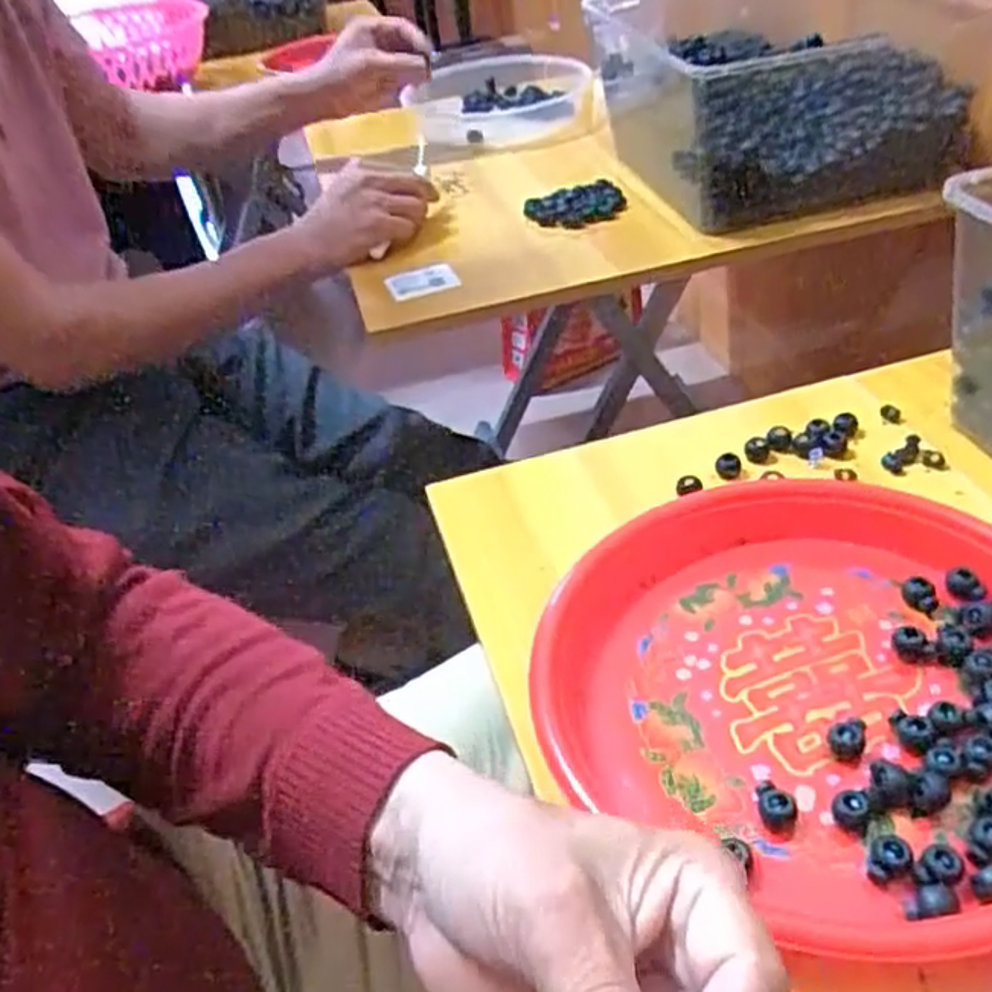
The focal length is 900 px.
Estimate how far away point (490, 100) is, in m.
1.071
